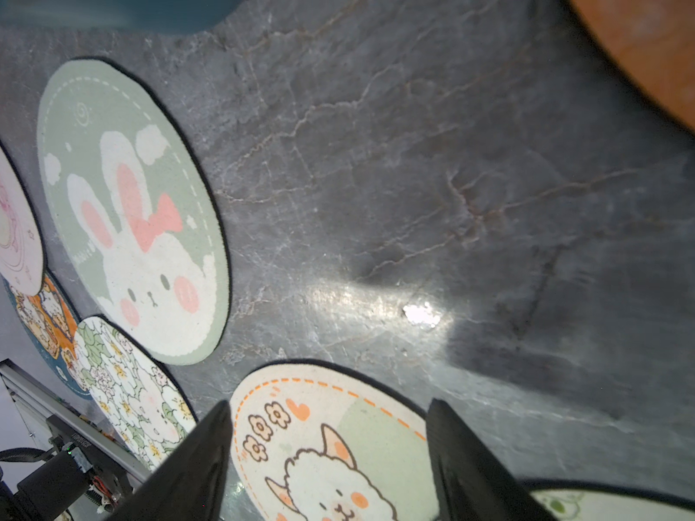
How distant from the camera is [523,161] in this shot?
0.08m

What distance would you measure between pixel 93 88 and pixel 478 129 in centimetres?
18.2

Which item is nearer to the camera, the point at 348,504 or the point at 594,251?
the point at 594,251

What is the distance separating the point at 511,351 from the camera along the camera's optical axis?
100 mm

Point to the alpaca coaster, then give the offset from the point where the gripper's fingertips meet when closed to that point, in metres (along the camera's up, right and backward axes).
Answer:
(315,450), offset (-0.046, -0.011, -0.062)

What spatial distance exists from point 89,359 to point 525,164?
357 mm

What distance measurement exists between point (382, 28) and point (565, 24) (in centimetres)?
4.4

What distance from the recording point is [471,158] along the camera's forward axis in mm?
86

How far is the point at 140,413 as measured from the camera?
251 mm

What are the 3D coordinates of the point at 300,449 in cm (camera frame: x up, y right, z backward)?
(-9.9, -2.7, -16.4)

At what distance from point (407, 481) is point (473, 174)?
0.416 feet

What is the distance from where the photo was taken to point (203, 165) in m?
0.13

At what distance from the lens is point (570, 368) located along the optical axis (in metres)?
0.10

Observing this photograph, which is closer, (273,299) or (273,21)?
(273,21)

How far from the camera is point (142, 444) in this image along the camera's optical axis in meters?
0.27

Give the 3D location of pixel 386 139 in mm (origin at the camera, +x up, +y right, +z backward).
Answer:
(36, 12, -93)

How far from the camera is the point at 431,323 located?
0.354 ft

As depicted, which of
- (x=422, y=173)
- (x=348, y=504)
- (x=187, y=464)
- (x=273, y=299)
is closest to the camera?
(x=187, y=464)
